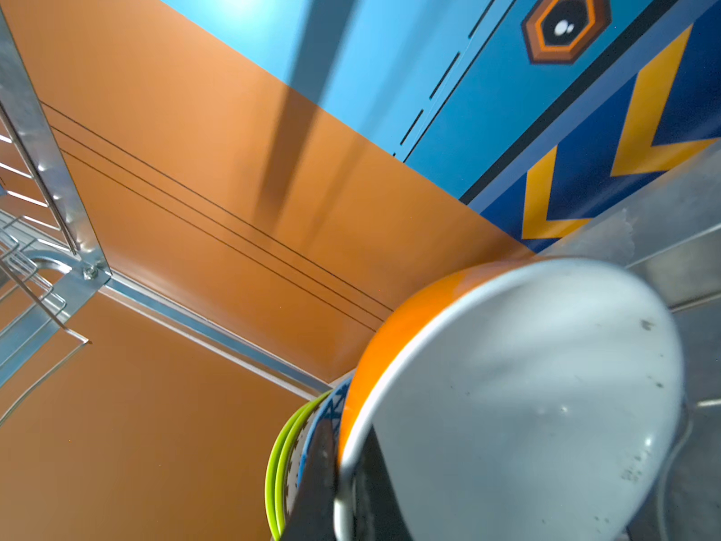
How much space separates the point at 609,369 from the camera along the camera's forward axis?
0.113 metres

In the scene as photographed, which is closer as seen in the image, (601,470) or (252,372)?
(601,470)

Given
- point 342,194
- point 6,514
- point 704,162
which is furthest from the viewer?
point 6,514

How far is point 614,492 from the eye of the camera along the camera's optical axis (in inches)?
4.61

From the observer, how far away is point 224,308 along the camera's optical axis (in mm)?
637

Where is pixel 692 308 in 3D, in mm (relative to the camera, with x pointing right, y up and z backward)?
(167, -18, -160)

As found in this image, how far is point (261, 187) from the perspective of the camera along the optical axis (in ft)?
1.193

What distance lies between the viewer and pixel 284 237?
0.417 m

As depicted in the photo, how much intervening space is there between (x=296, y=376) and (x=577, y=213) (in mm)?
659

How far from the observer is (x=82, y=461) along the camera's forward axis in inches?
21.34

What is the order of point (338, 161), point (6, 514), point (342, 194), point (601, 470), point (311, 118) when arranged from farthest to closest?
point (6, 514), point (342, 194), point (338, 161), point (311, 118), point (601, 470)

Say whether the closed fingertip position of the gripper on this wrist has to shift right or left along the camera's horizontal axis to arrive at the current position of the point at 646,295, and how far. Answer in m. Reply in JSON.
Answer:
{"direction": "right", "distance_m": 0.083}

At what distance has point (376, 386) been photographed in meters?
0.072

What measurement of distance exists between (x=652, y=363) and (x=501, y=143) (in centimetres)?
19.6

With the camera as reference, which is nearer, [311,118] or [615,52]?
[615,52]

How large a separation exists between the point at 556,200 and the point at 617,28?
0.118 meters

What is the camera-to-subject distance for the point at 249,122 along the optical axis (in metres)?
0.305

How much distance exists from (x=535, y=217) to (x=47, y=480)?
84.3cm

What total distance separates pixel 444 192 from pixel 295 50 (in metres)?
0.176

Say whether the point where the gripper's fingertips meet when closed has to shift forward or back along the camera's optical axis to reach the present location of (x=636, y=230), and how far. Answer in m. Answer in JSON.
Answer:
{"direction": "forward", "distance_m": 0.113}

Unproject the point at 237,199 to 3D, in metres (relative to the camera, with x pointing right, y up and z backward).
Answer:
(-0.163, 0.087, -0.392)

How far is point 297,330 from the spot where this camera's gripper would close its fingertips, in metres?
0.531

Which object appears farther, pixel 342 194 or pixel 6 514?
pixel 6 514

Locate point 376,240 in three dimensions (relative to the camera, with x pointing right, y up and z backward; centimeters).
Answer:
(1.8, 3.5, -37.0)

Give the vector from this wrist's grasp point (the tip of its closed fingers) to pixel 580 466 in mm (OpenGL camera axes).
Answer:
(90, -23, -28)

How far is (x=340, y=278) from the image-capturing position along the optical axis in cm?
44.6

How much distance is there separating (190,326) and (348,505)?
0.743 metres
